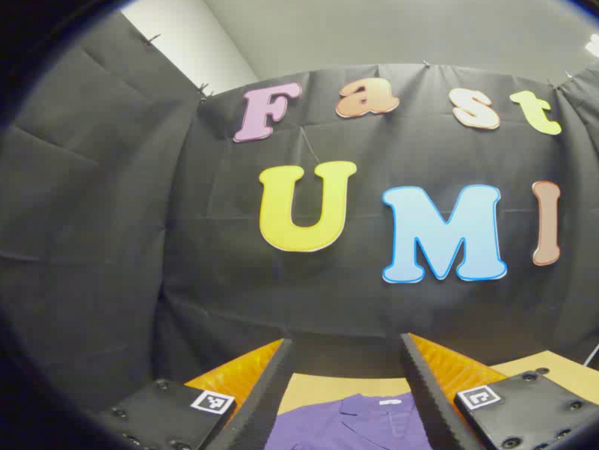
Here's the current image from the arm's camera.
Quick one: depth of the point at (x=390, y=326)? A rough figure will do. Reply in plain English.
The point at (x=390, y=326) lies at roughly 646mm from the camera.
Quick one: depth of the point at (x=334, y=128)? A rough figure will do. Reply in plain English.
The point at (x=334, y=128) lies at roughly 881mm from the camera.
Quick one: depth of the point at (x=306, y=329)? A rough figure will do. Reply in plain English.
The point at (x=306, y=329) lies at roughly 736mm from the camera.
